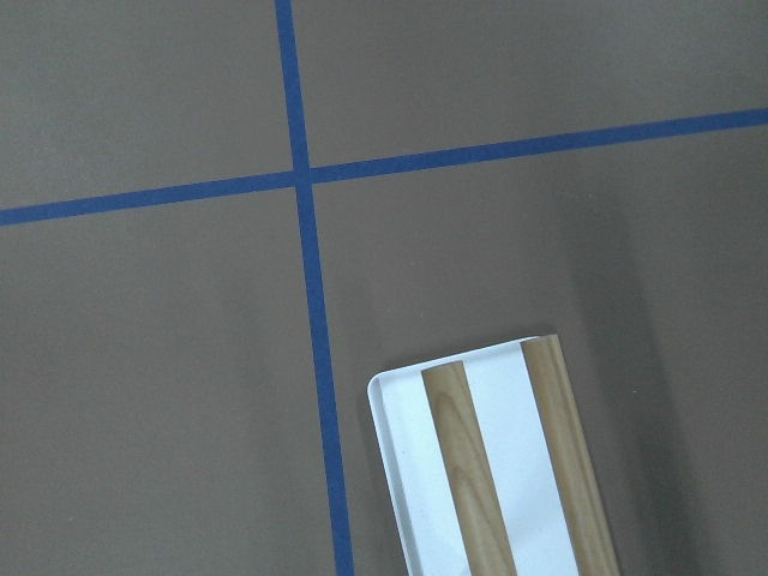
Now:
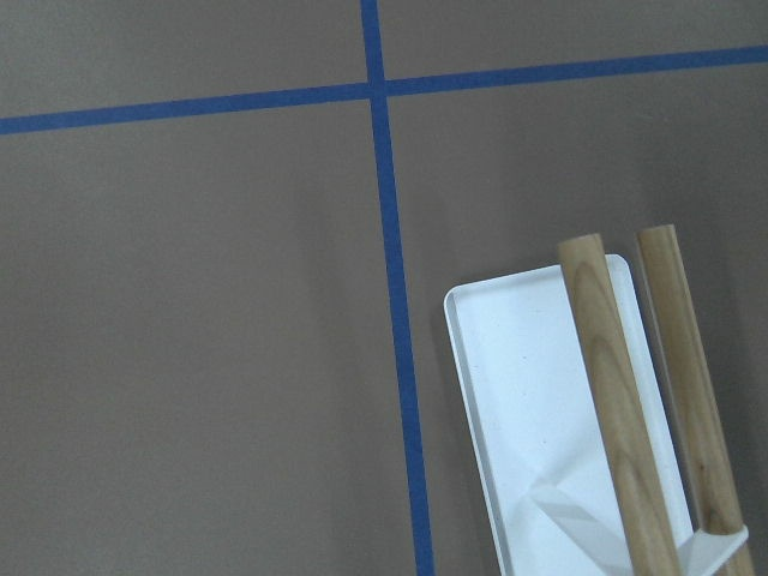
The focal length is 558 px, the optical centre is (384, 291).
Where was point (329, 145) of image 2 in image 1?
[256, 233]
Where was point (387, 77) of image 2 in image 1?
[311, 165]
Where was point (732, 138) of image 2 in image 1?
[658, 213]
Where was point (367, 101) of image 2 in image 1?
[293, 189]
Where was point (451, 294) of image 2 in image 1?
[376, 380]
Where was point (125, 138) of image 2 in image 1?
[61, 232]
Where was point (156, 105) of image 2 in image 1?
[90, 198]
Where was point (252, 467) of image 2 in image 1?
[182, 556]
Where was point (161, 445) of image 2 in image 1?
[94, 535]
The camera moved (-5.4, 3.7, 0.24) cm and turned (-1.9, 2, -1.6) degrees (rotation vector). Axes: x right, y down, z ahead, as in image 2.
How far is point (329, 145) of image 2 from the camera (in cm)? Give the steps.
Same point in image 1: (256, 233)
Lens distortion: small
With the camera's turn undone = (256, 233) rotated by (1.9, -2, 1.6) degrees = (237, 210)
Disparity in x = 237 − 329 = -92 px
Pixels from centre = 237 − 384 = -147 px
Depth = (focal length × move right − pixels from centre × move ahead) / disparity = (558 × (-5.4) − (-147) × 0.24) / (-92) = (-3013.2 − (-35.28)) / (-92) = -2977.92 / (-92) = 32.4 cm
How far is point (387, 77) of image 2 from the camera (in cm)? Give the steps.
Same point in image 1: (311, 165)
Lens distortion: small
With the camera's turn undone = (311, 165) rotated by (1.9, -2, 1.6) degrees = (294, 142)
Disparity in x = 294 − 387 = -93 px
Pixels from centre = 294 − 384 = -90 px
Depth = (focal length × move right − pixels from centre × move ahead) / disparity = (558 × (-5.4) − (-90) × 0.24) / (-93) = (-3013.2 − (-21.6)) / (-93) = -2991.6 / (-93) = 32.2 cm
